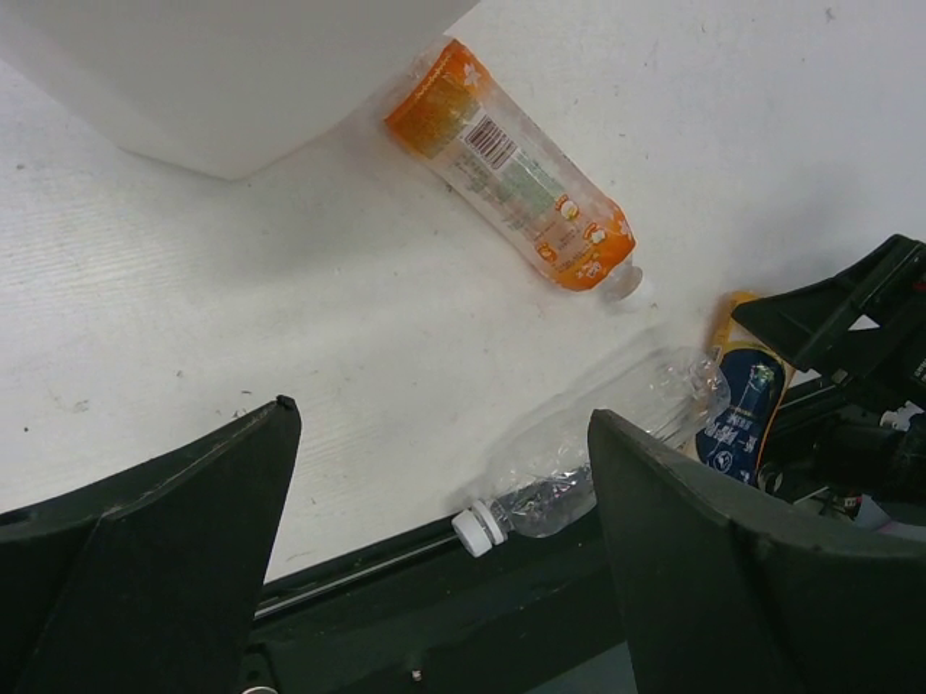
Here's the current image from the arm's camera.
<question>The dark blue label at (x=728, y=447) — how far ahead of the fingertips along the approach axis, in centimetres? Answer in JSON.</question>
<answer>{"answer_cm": 13.6}</answer>
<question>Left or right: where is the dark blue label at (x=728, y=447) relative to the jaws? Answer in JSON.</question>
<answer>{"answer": "right"}</answer>
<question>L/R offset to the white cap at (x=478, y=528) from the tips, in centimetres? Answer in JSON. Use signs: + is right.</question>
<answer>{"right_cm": 1.6}</answer>
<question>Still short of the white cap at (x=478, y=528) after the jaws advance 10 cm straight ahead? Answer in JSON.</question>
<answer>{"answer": false}</answer>
